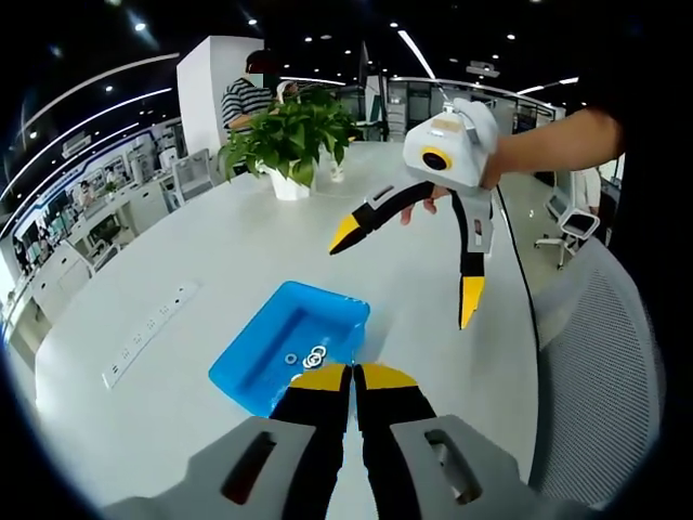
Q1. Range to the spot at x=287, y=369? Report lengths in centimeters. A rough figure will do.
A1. 25 cm

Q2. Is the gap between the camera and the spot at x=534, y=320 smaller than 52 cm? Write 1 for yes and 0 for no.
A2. 1

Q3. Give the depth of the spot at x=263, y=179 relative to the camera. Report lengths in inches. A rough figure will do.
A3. 36 in

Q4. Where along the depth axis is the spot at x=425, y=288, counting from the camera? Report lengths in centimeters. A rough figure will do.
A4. 35 cm

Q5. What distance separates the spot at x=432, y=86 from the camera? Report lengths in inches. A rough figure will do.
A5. 162 in

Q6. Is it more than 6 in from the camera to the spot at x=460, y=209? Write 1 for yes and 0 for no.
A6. 1

